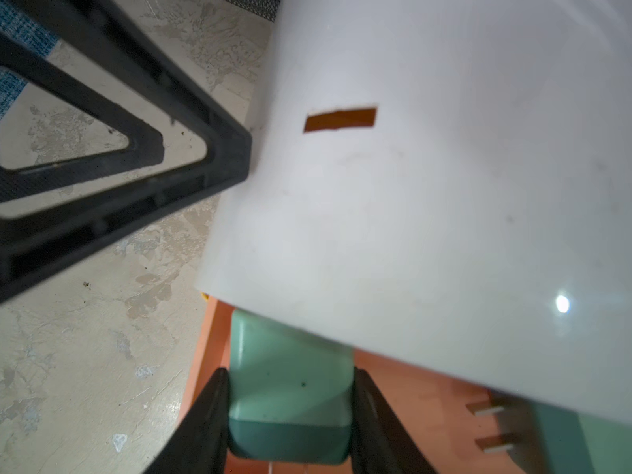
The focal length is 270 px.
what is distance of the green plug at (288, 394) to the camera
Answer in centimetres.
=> It's roughly 8.3 cm from the lens.
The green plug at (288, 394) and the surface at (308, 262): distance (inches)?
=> Estimated: 1.7 in.
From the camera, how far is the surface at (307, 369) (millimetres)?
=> Estimated at 85 mm.
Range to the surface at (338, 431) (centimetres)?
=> Close to 8.4 cm.
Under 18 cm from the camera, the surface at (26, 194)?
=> Yep
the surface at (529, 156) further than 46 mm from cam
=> Yep
